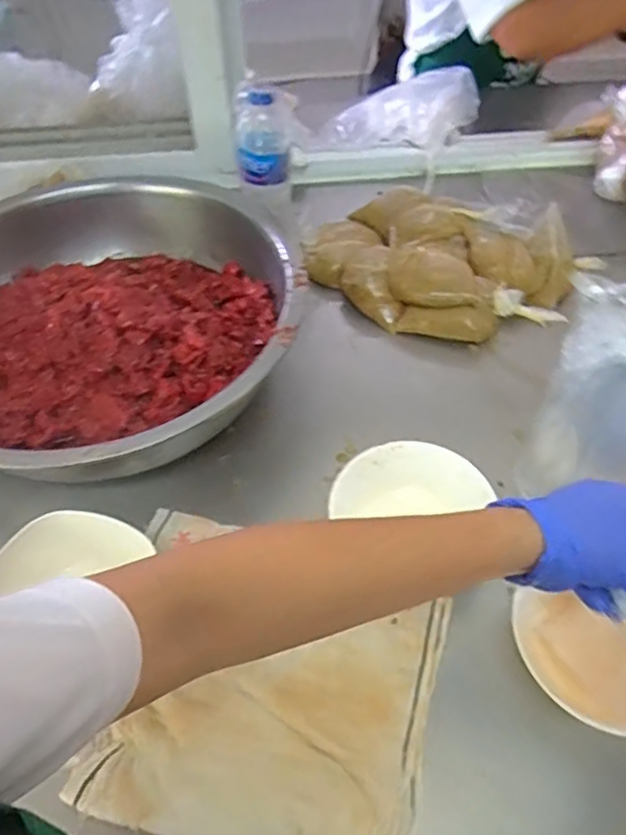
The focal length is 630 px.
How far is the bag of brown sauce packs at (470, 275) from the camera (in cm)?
79.2
